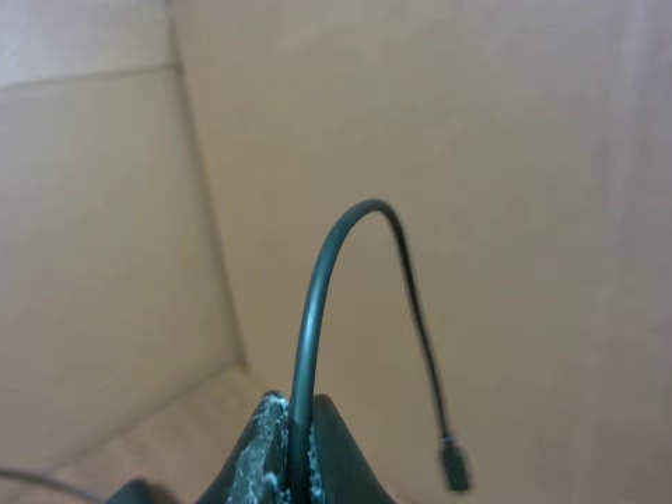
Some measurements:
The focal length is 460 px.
Query: Say the depth of the point at (213, 192).
a. 86.3 centimetres
b. 43.8 centimetres
c. 22.3 centimetres
d. 11.3 centimetres
Result: a. 86.3 centimetres
Query: Estimate depth: the point at (486, 469).
a. 34.0 centimetres
b. 21.2 centimetres
c. 54.6 centimetres
Result: c. 54.6 centimetres
Query: For this image, determine the depth of the point at (319, 216).
a. 115.6 centimetres
b. 62.5 centimetres
c. 18.2 centimetres
d. 33.8 centimetres
Result: b. 62.5 centimetres
Query: Tell me the distance from the viewpoint to the point at (455, 93).
a. 40.6 centimetres
b. 80.8 centimetres
Result: a. 40.6 centimetres
Query: I want to know how far the point at (136, 48) is from the camera.
a. 78.6 centimetres
b. 241.2 centimetres
c. 114.2 centimetres
d. 166.0 centimetres
Result: a. 78.6 centimetres
Query: Let me know the depth of the point at (517, 312).
a. 44.0 centimetres
b. 17.9 centimetres
c. 69.0 centimetres
d. 28.1 centimetres
Result: a. 44.0 centimetres
Query: What is the distance between the camera and the point at (287, 146)?
a. 62.4 centimetres
b. 129.6 centimetres
Result: a. 62.4 centimetres
